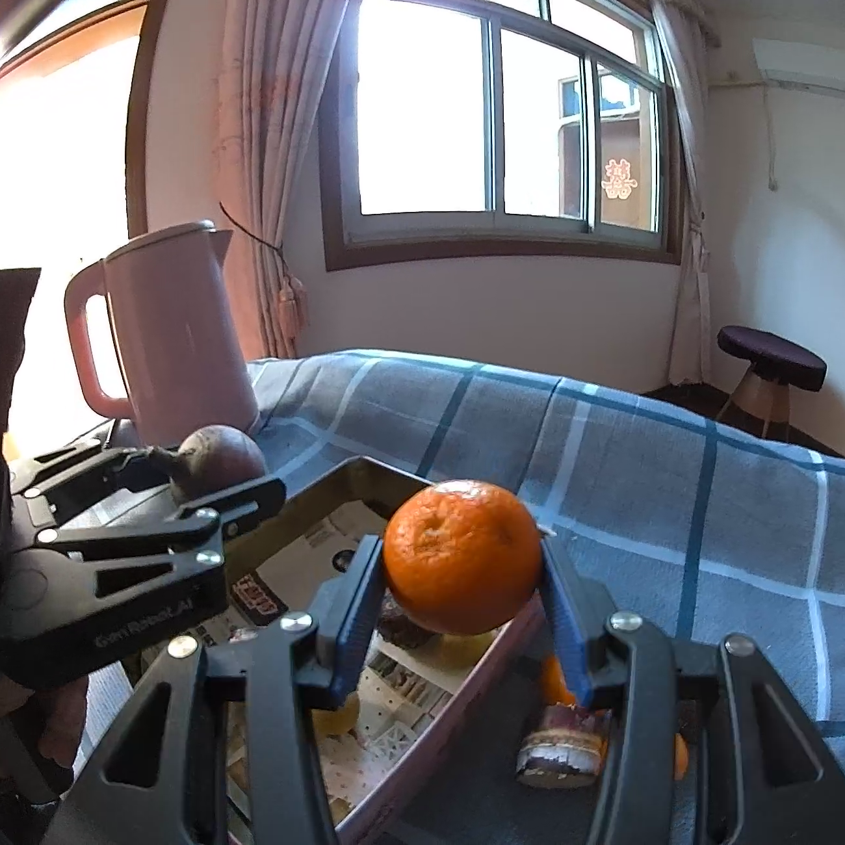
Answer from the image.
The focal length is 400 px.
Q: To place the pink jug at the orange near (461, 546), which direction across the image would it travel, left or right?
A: Right
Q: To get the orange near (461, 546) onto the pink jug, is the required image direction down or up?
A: Up
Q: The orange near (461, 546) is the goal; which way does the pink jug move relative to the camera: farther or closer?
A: Closer
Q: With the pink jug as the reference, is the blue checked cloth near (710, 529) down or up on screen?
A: Down
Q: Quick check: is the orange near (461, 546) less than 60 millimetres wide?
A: Yes
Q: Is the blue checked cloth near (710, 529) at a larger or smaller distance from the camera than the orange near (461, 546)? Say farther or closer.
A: Farther
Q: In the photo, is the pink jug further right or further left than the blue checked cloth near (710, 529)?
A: Left
